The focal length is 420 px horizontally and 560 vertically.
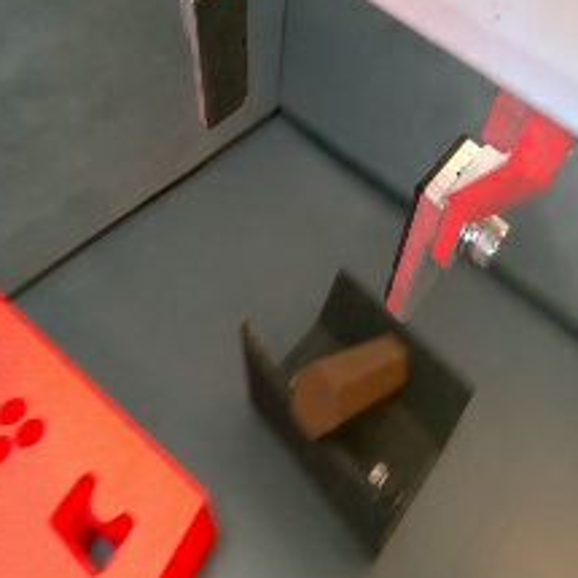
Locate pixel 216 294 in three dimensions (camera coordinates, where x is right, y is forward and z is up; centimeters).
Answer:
(-6.5, 37.8, -0.3)

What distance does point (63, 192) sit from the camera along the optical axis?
39.2 cm

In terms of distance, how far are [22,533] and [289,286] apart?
0.24 metres

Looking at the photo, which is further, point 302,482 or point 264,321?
point 264,321

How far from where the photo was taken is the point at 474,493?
0.29 meters

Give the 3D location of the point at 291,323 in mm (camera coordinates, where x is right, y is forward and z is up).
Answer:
(2, 363, -22)

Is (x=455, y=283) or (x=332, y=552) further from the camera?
(x=455, y=283)

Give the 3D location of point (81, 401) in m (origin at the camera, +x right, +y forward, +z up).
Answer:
(-0.134, 0.270, -0.055)

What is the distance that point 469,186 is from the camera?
9.2 centimetres

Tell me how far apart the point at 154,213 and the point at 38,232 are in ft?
0.35

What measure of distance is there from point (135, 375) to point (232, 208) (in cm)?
16.5

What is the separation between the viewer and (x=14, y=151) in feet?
1.22

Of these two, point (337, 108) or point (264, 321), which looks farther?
point (337, 108)

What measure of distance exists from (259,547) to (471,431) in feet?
0.54

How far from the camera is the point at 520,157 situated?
86mm

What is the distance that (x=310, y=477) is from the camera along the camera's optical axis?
11.51 inches

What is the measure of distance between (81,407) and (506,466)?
29.0 cm

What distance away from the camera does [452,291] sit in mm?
380

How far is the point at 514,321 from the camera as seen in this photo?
0.36 m

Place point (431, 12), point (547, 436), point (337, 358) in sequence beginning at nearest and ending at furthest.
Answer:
point (431, 12) < point (337, 358) < point (547, 436)

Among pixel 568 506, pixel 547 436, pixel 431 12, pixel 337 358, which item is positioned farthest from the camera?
pixel 547 436

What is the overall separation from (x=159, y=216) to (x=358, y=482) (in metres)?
0.29

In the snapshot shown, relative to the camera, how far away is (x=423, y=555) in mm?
272
